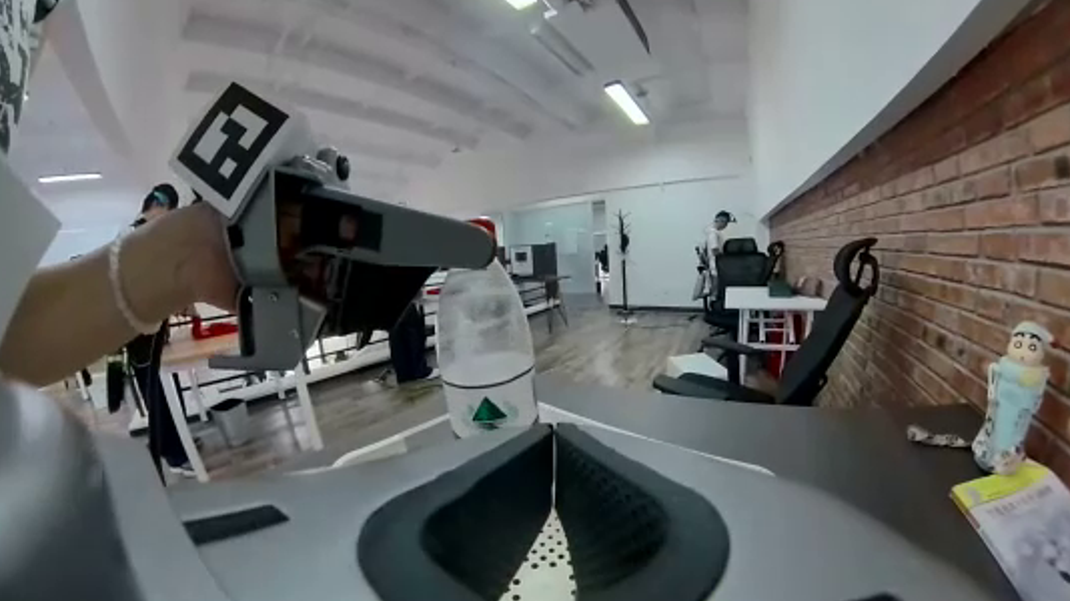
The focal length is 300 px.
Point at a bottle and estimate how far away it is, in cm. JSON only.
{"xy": [485, 349], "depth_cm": 18.1}
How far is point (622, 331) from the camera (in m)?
3.897
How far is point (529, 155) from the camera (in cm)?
578.4
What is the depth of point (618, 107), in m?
4.485
